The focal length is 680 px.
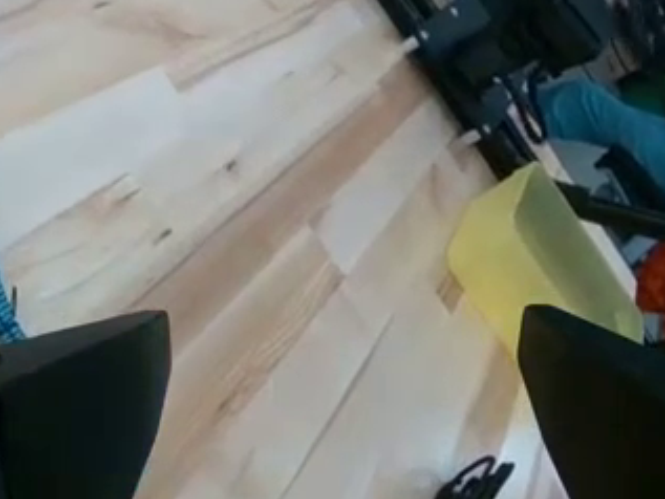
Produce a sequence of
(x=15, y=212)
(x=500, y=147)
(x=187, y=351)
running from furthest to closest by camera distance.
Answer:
(x=500, y=147) → (x=187, y=351) → (x=15, y=212)

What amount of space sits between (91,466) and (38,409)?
0.012m

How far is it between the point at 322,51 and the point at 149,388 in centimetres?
48.1

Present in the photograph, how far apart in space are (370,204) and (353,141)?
54mm

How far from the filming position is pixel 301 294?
0.414 metres

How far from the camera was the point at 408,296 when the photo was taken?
1.638 ft

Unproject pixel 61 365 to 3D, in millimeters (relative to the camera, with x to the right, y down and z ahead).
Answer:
(-30, 13, 74)

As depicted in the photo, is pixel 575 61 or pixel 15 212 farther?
pixel 575 61

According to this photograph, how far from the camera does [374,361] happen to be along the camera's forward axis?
0.445m

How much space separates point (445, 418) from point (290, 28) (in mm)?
311

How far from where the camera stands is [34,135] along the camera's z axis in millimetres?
314

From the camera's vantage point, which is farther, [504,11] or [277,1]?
[504,11]

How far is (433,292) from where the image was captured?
52.9 centimetres

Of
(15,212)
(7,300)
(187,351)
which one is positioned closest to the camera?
(7,300)

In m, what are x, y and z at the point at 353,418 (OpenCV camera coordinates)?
(0.012, 0.099, 0.408)

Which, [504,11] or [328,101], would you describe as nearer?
[328,101]

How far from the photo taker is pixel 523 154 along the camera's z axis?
720 mm

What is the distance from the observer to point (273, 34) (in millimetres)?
500

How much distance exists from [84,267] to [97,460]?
0.811 feet

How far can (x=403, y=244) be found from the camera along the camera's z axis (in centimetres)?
52.5

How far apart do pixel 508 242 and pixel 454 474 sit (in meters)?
0.174

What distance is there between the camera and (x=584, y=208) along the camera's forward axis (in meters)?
0.701

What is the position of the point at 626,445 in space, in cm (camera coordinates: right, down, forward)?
(3.3, 2.2, 8.1)
